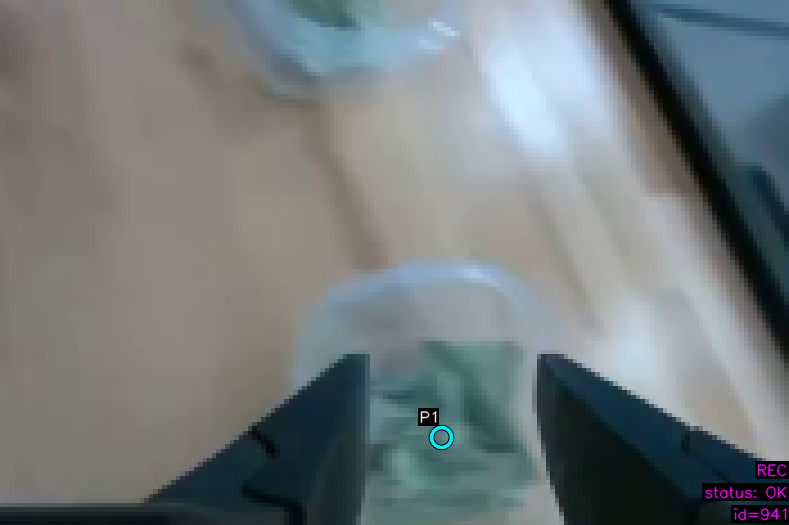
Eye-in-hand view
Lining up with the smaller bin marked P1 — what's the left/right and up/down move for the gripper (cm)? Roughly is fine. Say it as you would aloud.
Left by zero centimetres and down by five centimetres
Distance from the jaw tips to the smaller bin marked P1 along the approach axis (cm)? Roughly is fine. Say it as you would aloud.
Six centimetres
